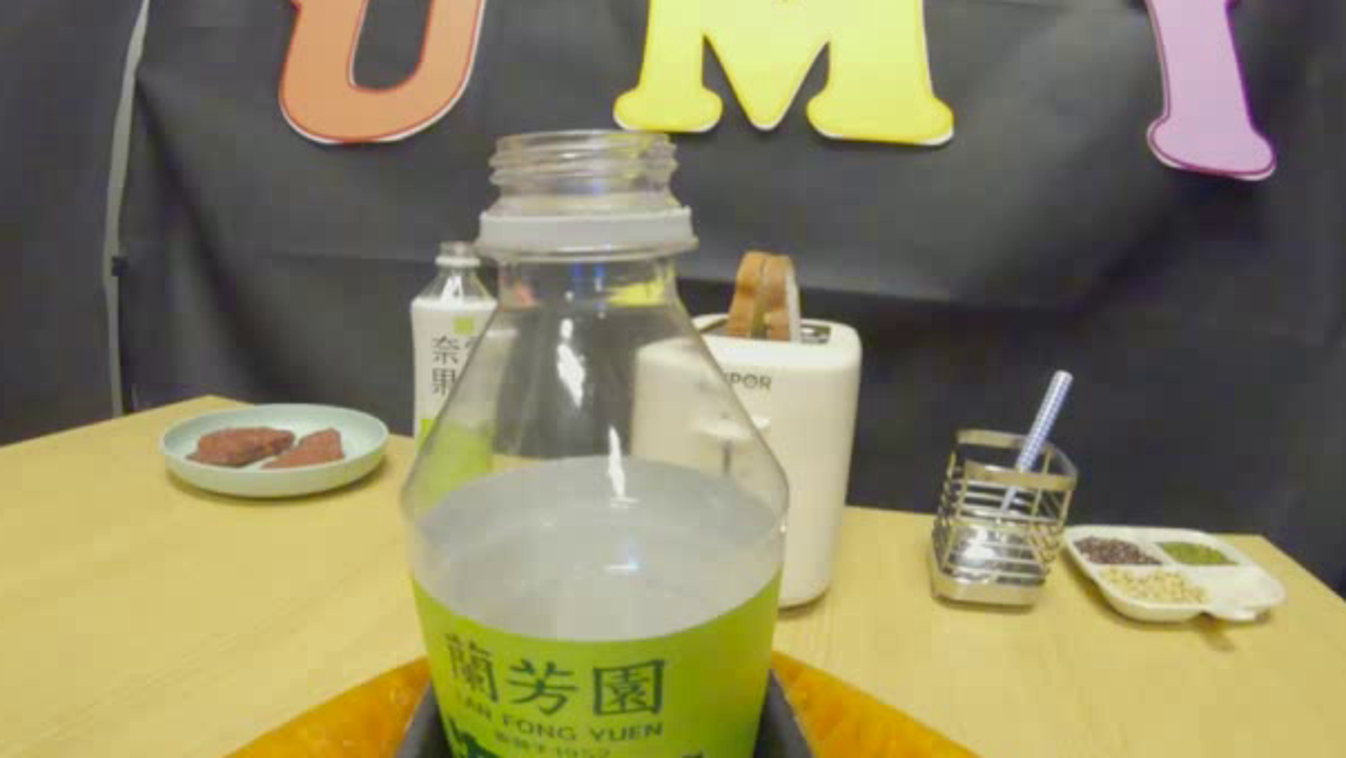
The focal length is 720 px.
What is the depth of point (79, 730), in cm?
20.2
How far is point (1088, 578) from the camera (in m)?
0.42
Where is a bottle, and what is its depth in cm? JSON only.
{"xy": [587, 518], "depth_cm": 9.5}
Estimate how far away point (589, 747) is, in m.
0.10
